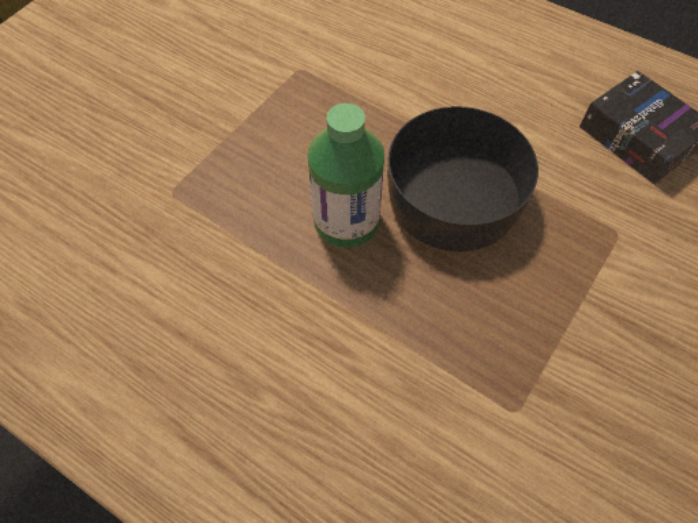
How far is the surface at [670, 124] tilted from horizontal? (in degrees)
0°.

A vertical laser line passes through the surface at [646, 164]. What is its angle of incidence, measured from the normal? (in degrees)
90°.

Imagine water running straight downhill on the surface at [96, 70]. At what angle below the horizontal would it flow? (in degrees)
0°.

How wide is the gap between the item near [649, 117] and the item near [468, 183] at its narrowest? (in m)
0.101 metres.

